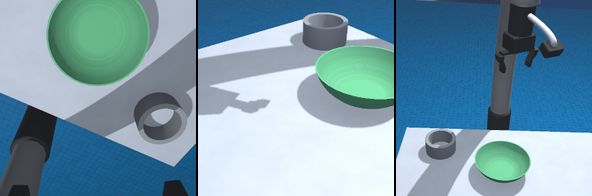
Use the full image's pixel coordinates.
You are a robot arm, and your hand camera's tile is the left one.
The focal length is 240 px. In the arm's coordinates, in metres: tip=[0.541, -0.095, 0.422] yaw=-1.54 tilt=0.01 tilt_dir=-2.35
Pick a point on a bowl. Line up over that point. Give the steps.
Bowl: at (97, 39)
Where the gripper would land: (89, 36)
Offset right in the picture ≈ 0.015 m
Offset up in the picture ≈ -0.005 m
Picture right, in the arm's axes = (cos(yaw), sin(yaw)) = (cos(-1.54), sin(-1.54)) = (0.031, -1.000)
Picture up, in the arm's axes = (-sin(yaw), cos(yaw)) = (1.000, 0.031)
Move = offset right × picture right + offset up × picture up = 0.015 × (0.031, -1.000) + (-0.005) × (1.000, 0.031) = (-0.005, -0.015) m
New position = tip + move = (0.541, -0.095) + (-0.005, -0.015) = (0.536, -0.110) m
Distance to move = √((-0.005)² + (-0.015)²) = 0.016 m
Already lined up (within 0.02 m)? 0.016 < 0.02, so yes
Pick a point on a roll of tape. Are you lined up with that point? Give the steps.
Roll of tape: at (164, 129)
Where the gripper would land: (89, 36)
Offset right in the picture ≈ 0.154 m
Offset up in the picture ≈ -0.204 m
Picture right, in the arm's axes = (cos(yaw), sin(yaw)) = (cos(-1.54), sin(-1.54)) = (0.031, -1.000)
Picture up, in the arm's axes = (-sin(yaw), cos(yaw)) = (1.000, 0.031)
Move = offset right × picture right + offset up × picture up = 0.154 × (0.031, -1.000) + (-0.204) × (1.000, 0.031) = (-0.199, -0.160) m
New position = tip + move = (0.541, -0.095) + (-0.199, -0.160) = (0.342, -0.255) m
Distance to move = √((-0.199)² + (-0.160)²) = 0.255 m
Lined up (within 0.02 m)? 0.255 ≥ 0.02, so no
